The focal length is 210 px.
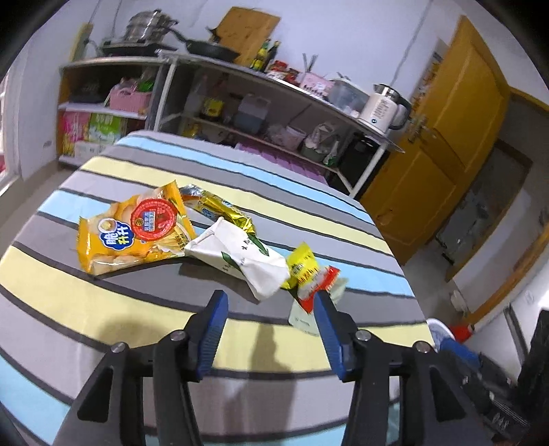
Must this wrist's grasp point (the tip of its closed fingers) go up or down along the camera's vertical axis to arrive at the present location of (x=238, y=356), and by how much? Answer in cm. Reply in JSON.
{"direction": "down", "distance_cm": 5.7}

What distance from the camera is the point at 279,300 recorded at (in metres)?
0.204

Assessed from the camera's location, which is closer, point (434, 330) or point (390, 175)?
point (434, 330)

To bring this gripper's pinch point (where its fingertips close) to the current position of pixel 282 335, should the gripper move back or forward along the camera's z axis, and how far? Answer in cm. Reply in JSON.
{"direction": "forward", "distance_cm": 4.6}

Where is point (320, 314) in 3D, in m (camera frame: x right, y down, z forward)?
(0.025, 0.039, 0.104)

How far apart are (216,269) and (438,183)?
1.479 m

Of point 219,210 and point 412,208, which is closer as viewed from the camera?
point 219,210

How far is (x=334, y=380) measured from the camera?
6.16 inches

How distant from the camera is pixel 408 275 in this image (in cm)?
154.7

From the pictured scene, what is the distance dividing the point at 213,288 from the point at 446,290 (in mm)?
2672

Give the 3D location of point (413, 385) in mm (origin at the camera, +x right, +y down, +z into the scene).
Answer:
(50, 51, 48)

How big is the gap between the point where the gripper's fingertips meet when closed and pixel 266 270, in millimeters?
39

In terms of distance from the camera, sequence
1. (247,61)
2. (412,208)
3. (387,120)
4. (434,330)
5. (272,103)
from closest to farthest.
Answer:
(434,330), (387,120), (247,61), (272,103), (412,208)

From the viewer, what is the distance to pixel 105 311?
0.391ft

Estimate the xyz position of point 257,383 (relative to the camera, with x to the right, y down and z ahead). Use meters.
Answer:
(-0.011, 0.110, 0.135)

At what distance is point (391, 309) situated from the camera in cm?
26.3

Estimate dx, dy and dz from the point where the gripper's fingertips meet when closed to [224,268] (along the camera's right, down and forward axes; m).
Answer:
(-0.039, -0.011, 0.037)

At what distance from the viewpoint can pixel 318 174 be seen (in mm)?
1221

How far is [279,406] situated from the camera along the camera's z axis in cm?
12.5

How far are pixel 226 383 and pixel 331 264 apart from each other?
0.208 metres

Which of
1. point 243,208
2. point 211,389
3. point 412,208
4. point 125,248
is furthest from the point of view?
point 412,208

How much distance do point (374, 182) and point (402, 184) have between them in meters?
0.207

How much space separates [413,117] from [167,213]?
1251 millimetres

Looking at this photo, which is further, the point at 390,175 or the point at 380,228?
the point at 380,228

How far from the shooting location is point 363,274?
0.296 m

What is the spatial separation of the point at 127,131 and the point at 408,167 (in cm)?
152.4

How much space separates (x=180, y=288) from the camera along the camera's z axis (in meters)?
0.168
